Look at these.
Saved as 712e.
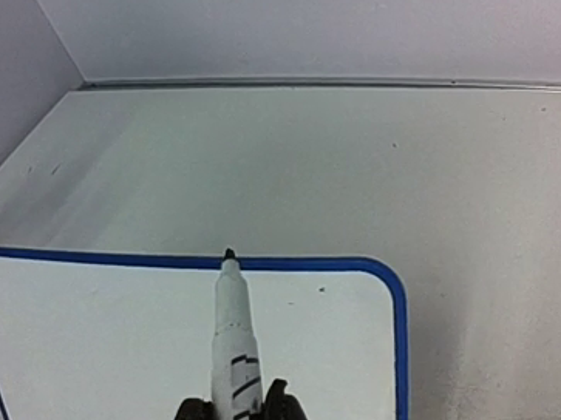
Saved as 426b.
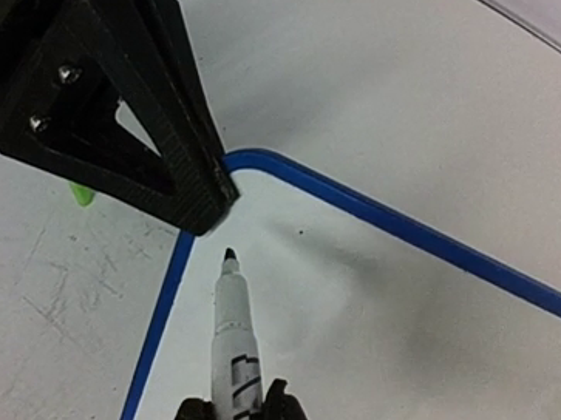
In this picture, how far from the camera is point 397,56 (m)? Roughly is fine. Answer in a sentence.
From the look of it, point 397,56 is 0.47 metres from the camera.
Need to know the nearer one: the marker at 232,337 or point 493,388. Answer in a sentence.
The marker at 232,337 and point 493,388 differ in depth, and the closer of them is the marker at 232,337.
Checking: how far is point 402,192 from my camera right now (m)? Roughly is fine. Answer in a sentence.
In this image, the depth of point 402,192 is roughly 0.39 metres.
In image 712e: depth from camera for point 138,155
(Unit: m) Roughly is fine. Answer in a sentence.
The camera sees point 138,155 at a depth of 0.70 metres.
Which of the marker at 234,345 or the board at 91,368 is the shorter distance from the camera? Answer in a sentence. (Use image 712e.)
Depth-wise, of the marker at 234,345 and the board at 91,368, the nearer is the marker.
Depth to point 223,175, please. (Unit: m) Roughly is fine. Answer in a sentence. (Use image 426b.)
Seen from the camera, point 223,175 lies at a depth of 0.16 metres.
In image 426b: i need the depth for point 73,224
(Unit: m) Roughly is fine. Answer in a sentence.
From the look of it, point 73,224 is 0.36 metres from the camera.
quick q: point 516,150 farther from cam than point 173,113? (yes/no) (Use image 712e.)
No
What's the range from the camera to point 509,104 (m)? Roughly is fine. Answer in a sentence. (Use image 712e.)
Measured from the camera, point 509,104 is 0.54 metres away.
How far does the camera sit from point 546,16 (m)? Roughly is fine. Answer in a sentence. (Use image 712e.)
The photo places point 546,16 at a depth of 0.50 metres.
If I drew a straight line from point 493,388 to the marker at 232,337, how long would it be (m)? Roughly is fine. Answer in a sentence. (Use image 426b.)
Point 493,388 and the marker at 232,337 are 0.09 metres apart.
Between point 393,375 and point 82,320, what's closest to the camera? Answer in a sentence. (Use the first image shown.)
From the camera's viewpoint, the closer of point 393,375 and point 82,320 is point 393,375.
